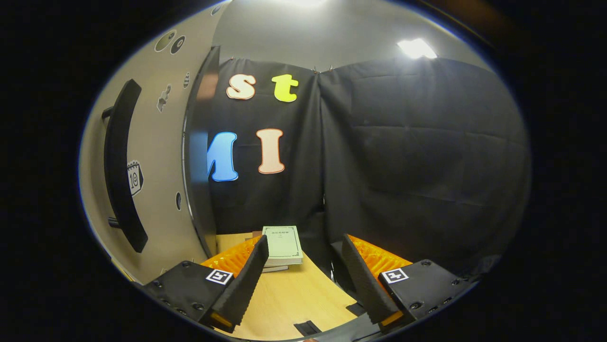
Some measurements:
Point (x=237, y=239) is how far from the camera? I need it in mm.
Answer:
I'd say 694mm.
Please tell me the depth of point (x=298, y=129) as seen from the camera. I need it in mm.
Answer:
I'd estimate 951mm.
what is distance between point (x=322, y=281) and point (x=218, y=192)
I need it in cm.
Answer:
Just about 73.4cm.
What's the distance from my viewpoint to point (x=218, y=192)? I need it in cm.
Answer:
It's about 76.6cm away.
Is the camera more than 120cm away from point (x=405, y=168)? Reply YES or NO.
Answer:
NO
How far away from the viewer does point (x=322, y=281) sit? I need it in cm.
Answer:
Roughly 41.8cm from the viewpoint.
